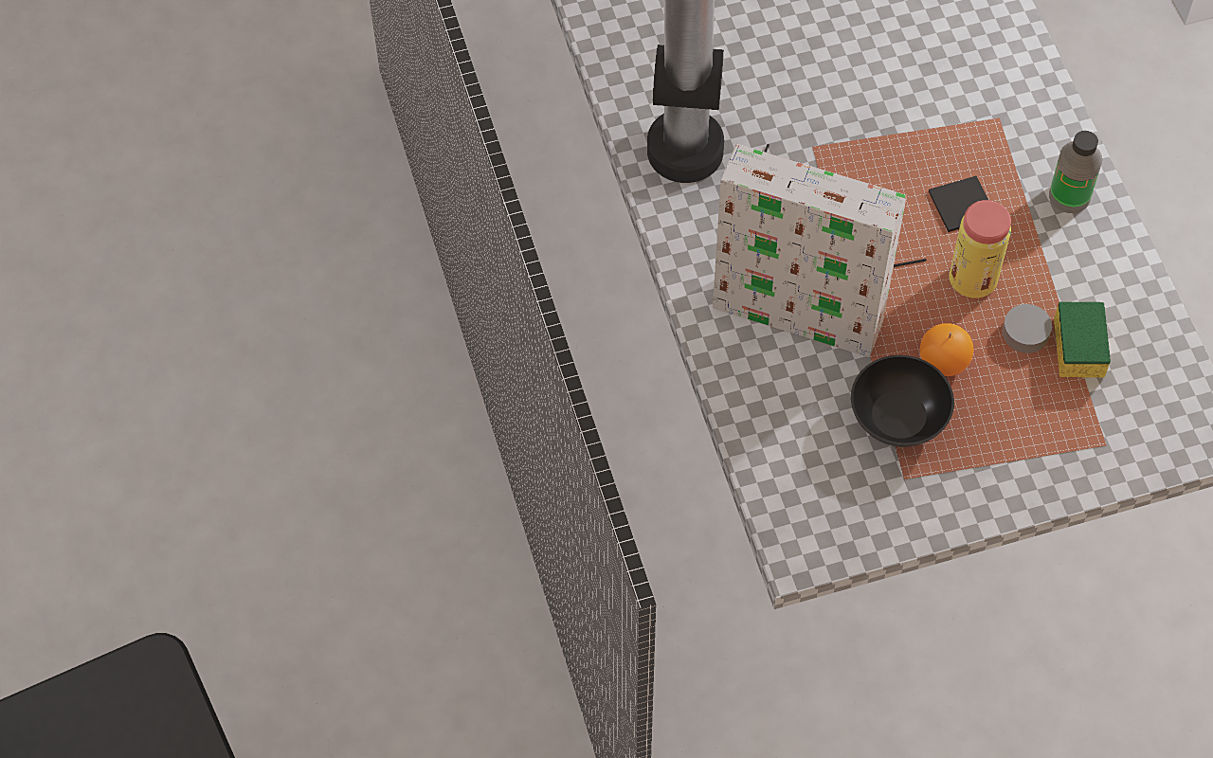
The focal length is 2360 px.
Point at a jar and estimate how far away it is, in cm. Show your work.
Pixel: (980, 249)
Endpoints: (956, 243), (1003, 255)
Size in the image = sqrt((1003 - 956)^2 + (255 - 243)^2) = 49 px
Real size: about 5.8 cm
Depth = focal length * real size / size in the image = 2360 * 5.8 / 49 = 279.3 cm
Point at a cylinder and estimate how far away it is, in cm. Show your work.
Pixel: (1026, 328)
Endpoints: (1005, 321), (1049, 336)
Size in the image = sqrt((1049 - 1005)^2 + (336 - 321)^2) = 46 px
Real size: about 5.6 cm
Depth = focal length * real size / size in the image = 2360 * 5.6 / 46 = 287.3 cm
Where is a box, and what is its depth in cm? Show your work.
Pixel: (805, 249)
Endpoints: (717, 224), (891, 277)
Size in the image = sqrt((891 - 717)^2 + (277 - 224)^2) = 182 px
Real size: about 21.4 cm
Depth = focal length * real size / size in the image = 2360 * 21.4 / 182 = 277.5 cm
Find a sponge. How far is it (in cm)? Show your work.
Pixel: (1081, 339)
Endpoints: (1078, 302), (1085, 376)
Size in the image = sqrt((1085 - 1078)^2 + (376 - 302)^2) = 74 px
Real size: about 9.3 cm
Depth = focal length * real size / size in the image = 2360 * 9.3 / 74 = 296.6 cm
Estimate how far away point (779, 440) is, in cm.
285.2
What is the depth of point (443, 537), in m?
3.748
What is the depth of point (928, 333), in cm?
286.9
